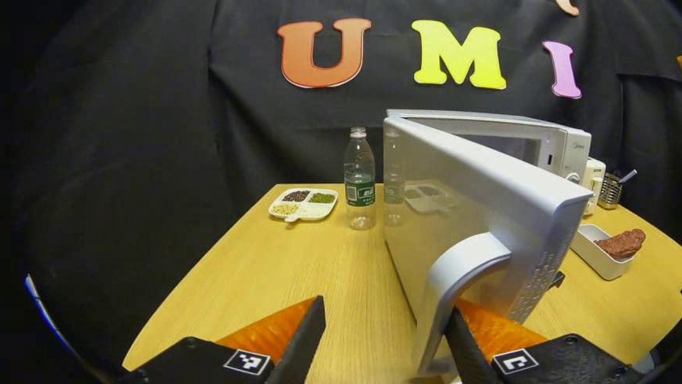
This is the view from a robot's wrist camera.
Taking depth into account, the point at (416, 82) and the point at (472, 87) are 20 cm apart.
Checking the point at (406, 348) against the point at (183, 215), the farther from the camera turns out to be the point at (183, 215).
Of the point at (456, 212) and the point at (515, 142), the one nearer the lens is the point at (456, 212).
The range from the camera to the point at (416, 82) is 70 cm.
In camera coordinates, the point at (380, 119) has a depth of 74 cm.
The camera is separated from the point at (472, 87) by 69 cm.
